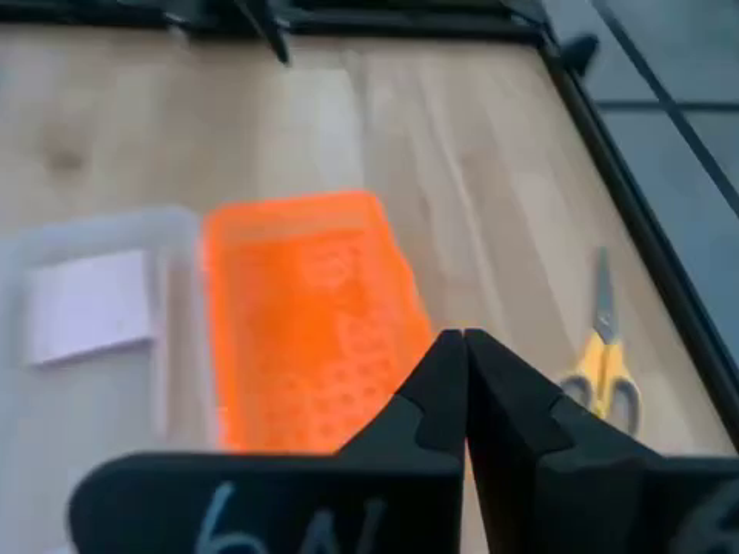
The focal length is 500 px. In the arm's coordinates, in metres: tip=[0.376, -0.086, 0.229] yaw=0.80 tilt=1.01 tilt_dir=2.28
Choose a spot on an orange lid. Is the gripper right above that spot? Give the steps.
Orange lid: at (322, 336)
Going straight down, the gripper lands at: (372, 544)
Error right in the picture ≈ -0.043 m
Error up in the picture ≈ 0.135 m
Picture right, in the arm's axes = (cos(yaw), sin(yaw)) = (cos(0.80), sin(0.80)) = (0.697, 0.717)
Picture up, in the arm's axes = (-sin(yaw), cos(yaw)) = (-0.717, 0.697)
Move = error right × picture right + error up × picture up = -0.043 × (0.697, 0.717) + 0.135 × (-0.717, 0.697) = (-0.127, 0.063) m
Goal = tip + move = (0.376, -0.086) + (-0.127, 0.063) = (0.249, -0.023) m
Length of the move = √((-0.127)² + 0.063²) = 0.142 m
Lined up (within 0.02 m)? 0.142 ≥ 0.02, so no
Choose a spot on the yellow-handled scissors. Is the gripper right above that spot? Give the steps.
Yellow-handled scissors: at (599, 385)
Going straight down, the gripper lands at: (372, 544)
Error right in the picture ≈ 0.168 m
Error up in the picture ≈ 0.111 m
Picture right, in the arm's axes = (cos(yaw), sin(yaw)) = (cos(0.80), sin(0.80)) = (0.697, 0.717)
Picture up, in the arm's axes = (-sin(yaw), cos(yaw)) = (-0.717, 0.697)
Move = error right × picture right + error up × picture up = 0.168 × (0.697, 0.717) + 0.111 × (-0.717, 0.697) = (0.038, 0.198) m
Goal = tip + move = (0.376, -0.086) + (0.038, 0.198) = (0.414, 0.112) m
Length of the move = √(0.038² + 0.198²) = 0.202 m
Lined up (within 0.02 m)? 0.202 ≥ 0.02, so no
